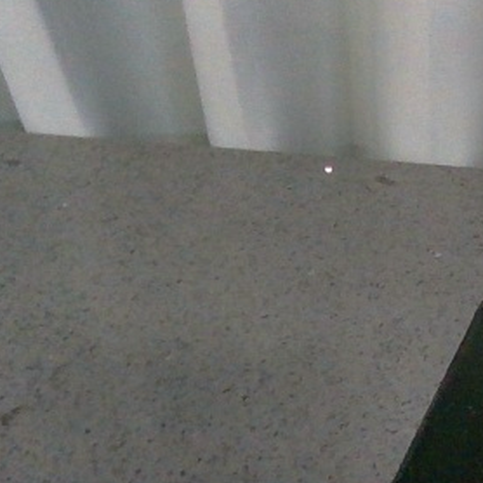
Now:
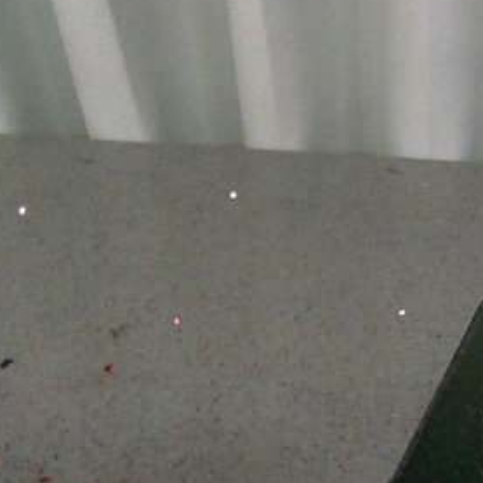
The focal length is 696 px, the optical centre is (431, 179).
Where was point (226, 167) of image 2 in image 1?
[180, 173]
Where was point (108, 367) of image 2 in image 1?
out of view
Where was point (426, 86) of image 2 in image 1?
[426, 77]
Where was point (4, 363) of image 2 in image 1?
out of view
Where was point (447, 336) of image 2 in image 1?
hidden
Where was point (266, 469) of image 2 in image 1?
out of view
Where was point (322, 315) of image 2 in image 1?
[278, 394]
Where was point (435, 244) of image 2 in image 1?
[431, 287]
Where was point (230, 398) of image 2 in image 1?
out of view
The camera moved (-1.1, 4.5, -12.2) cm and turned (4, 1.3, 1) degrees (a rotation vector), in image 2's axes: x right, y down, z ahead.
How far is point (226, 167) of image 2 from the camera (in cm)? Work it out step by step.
Same point in image 1: (180, 173)
Lens distortion: small
Without the rotation = (180, 173) rotated by (-4, -1.3, -1) degrees = (162, 226)
Disparity in x = 162 - 226 = -64 px
Pixels from centre = 162 - 431 = -269 px
Depth = (focal length · move right - pixels from centre · move ahead) / disparity = (696 · (-1.1) - (-269) · (-12.2)) / (-64) = (-765.6 - 3281.8) / (-64) = -4047.4 / (-64) = 63.2 cm
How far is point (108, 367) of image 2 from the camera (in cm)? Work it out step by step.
Same point in image 1: out of view, so can't triangulate
Depth ≈ 41.8 cm
